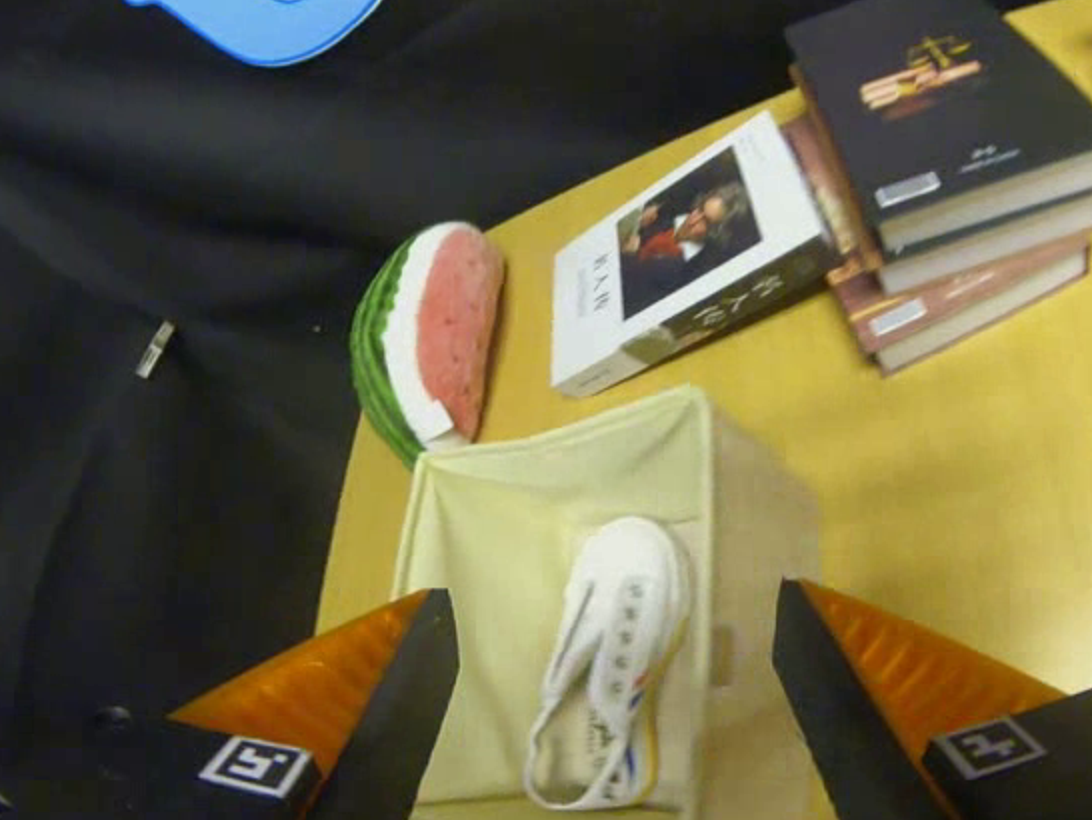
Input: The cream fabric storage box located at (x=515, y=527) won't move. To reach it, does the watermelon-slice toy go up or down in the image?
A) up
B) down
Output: B) down
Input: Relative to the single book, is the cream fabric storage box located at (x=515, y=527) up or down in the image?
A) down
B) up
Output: A) down
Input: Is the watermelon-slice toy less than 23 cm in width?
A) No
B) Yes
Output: B) Yes
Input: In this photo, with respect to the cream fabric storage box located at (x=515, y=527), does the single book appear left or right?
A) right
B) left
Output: A) right
